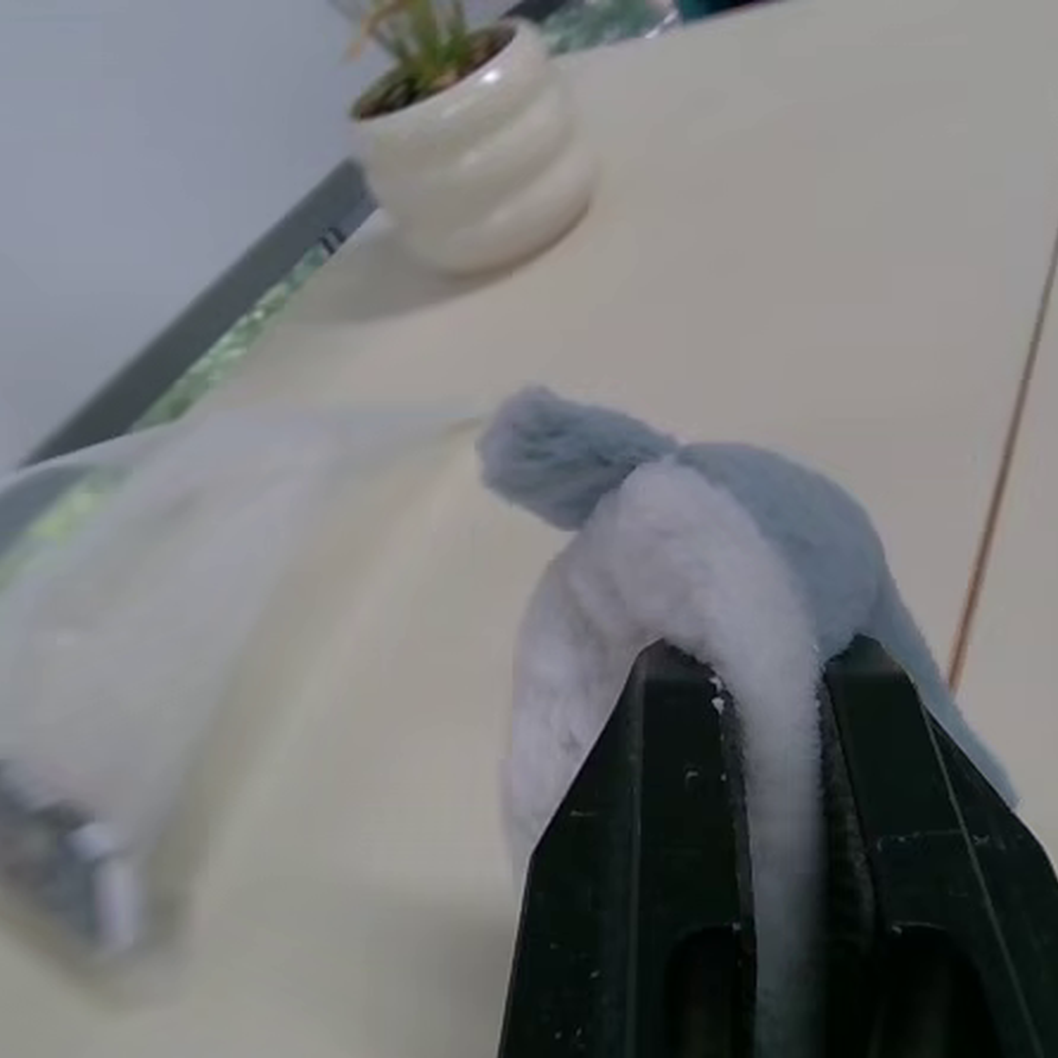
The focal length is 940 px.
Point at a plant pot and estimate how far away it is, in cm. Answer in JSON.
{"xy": [482, 167], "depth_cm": 40.7}
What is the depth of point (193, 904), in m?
0.240
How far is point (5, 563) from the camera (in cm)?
30.6
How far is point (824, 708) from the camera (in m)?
0.073
